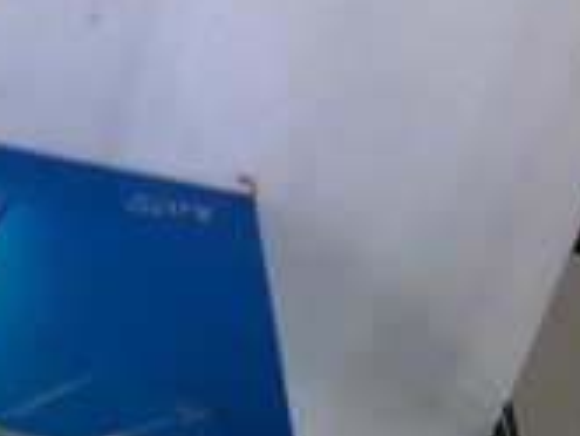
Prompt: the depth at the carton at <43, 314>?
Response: 7.9in

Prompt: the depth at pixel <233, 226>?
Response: 11.2in

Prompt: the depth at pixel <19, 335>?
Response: 7.4in

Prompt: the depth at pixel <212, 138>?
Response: 12.0in

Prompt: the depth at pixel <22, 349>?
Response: 7.2in

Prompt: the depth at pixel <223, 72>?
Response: 11.6in

